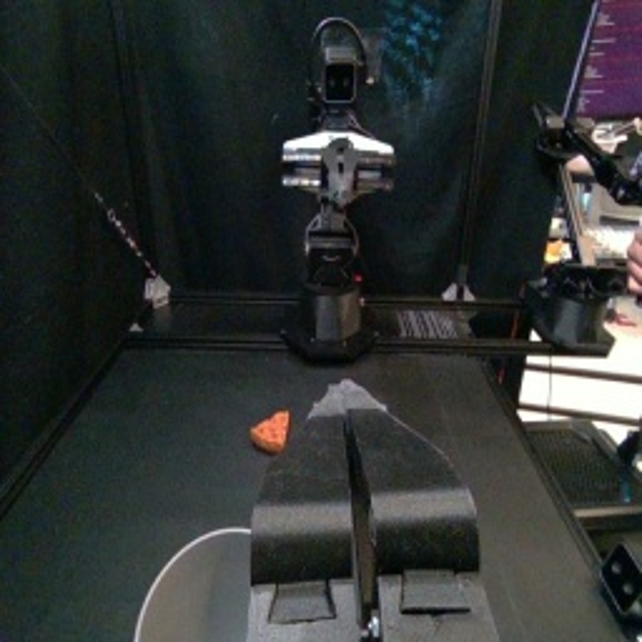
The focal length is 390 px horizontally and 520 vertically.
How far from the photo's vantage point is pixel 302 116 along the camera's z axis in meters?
0.938

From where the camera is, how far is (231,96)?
0.931 metres
